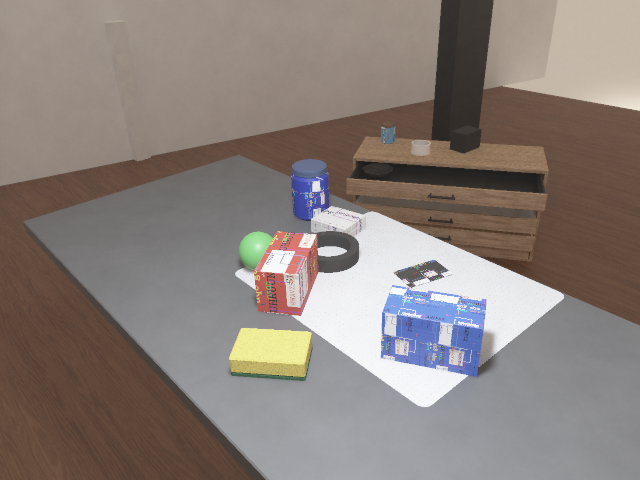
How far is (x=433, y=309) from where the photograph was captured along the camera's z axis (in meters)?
0.694

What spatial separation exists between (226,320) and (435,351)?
0.315 m

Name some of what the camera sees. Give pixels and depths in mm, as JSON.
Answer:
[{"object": "box", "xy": [338, 221], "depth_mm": 1024}, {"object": "sponge", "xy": [271, 354], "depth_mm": 701}]

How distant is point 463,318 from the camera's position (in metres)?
0.676

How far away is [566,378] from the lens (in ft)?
2.263

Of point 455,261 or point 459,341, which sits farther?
point 455,261

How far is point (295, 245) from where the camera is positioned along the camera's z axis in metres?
0.857

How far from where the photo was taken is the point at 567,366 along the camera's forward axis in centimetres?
70.9

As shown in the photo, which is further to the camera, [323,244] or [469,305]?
[323,244]

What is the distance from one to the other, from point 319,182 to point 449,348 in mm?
473

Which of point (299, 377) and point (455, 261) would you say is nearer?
point (299, 377)

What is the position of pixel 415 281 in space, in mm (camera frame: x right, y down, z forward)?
(157, 68, 889)

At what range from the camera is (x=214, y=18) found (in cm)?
385.1

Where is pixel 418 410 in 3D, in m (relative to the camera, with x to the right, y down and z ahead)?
(0.119, 0.205, 0.651)

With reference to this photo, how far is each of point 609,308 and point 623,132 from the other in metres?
2.488

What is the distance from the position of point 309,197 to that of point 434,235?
63.00 inches

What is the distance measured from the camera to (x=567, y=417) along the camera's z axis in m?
0.635

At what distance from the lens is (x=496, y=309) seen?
32.22 inches
